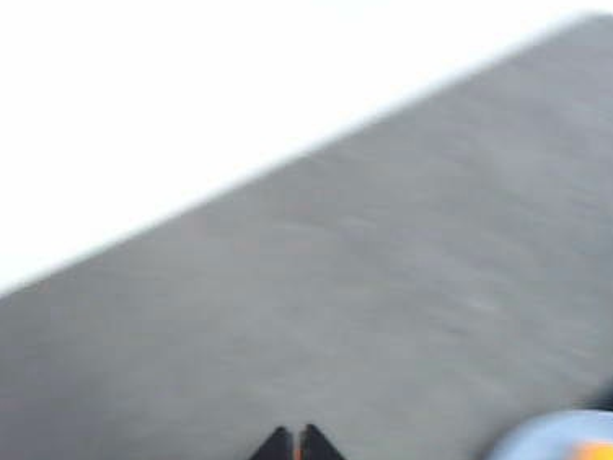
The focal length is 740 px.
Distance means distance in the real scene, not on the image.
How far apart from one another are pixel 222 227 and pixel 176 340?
0.506ft

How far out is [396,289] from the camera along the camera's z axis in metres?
0.70

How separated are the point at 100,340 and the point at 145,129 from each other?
0.20 meters

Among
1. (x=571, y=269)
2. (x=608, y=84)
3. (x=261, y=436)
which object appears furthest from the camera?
(x=608, y=84)

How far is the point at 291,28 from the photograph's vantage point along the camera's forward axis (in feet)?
2.49

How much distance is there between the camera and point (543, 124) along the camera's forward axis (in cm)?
89.4

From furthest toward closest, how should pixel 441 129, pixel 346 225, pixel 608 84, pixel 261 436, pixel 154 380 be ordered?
1. pixel 608 84
2. pixel 441 129
3. pixel 346 225
4. pixel 154 380
5. pixel 261 436

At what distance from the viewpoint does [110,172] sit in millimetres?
709

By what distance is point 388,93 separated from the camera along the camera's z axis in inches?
35.78

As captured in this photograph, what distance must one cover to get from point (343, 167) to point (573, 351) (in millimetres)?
329

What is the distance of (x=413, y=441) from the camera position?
0.57 metres

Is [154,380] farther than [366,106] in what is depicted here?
No

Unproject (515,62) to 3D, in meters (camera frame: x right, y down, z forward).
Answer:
(0.279, -0.222, 1.006)

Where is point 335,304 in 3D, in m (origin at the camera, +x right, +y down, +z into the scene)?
(0.027, 0.069, 0.685)

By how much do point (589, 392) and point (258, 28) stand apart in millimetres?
450

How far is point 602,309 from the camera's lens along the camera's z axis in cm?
67.2

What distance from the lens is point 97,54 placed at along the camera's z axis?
63.7cm

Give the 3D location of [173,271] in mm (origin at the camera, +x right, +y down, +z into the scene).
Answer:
(-130, 41, 720)

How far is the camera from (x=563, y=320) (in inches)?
26.10

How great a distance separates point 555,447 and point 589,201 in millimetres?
320

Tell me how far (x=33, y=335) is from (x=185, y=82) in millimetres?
272

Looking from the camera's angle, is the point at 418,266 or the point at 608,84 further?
the point at 608,84

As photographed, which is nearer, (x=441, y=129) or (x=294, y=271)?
(x=294, y=271)
